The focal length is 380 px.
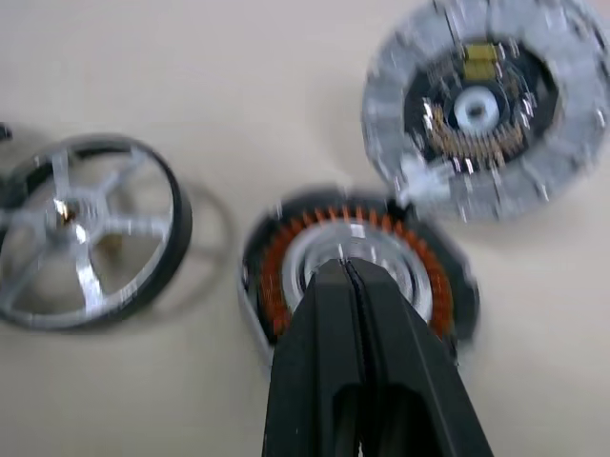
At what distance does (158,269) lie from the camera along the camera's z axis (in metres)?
0.14

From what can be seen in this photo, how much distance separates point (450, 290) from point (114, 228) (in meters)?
0.14

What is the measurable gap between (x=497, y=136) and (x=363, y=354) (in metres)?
0.13

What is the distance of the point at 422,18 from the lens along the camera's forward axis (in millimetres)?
142

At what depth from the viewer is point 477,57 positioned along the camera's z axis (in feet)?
0.47

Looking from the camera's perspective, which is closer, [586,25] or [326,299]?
[326,299]

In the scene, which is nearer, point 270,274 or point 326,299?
point 326,299

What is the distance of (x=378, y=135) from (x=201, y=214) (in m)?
0.09

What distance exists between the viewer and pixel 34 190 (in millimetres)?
149

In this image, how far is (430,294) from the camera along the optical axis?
14.6 centimetres

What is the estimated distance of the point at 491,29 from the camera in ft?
0.45

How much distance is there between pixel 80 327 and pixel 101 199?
0.05 m

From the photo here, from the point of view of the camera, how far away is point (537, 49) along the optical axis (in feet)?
0.45

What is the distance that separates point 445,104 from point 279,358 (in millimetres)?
132

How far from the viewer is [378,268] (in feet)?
0.28

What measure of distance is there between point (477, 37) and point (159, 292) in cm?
15.5

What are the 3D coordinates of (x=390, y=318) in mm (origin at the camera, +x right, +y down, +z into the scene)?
(16, 16, 67)

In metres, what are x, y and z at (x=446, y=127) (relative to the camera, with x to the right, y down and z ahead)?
(0.061, -0.043, 0.157)

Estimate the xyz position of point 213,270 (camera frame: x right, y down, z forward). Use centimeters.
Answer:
(-3.9, 1.9, 17.0)

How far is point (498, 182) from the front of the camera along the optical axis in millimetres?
156
